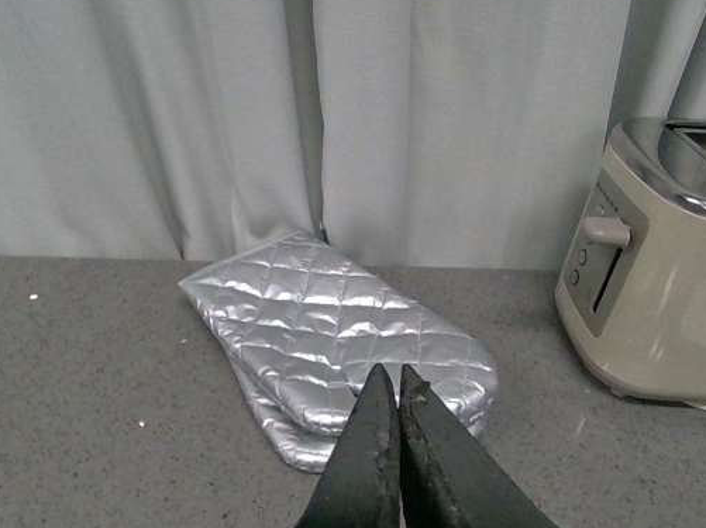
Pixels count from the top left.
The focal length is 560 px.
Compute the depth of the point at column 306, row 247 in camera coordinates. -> 0.558 metres
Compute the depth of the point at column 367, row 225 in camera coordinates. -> 0.570 metres
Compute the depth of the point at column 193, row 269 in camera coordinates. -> 0.588 metres
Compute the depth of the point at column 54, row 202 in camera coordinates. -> 0.553 metres
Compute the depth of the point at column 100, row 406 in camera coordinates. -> 0.422 metres
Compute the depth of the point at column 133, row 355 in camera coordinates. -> 0.472 metres
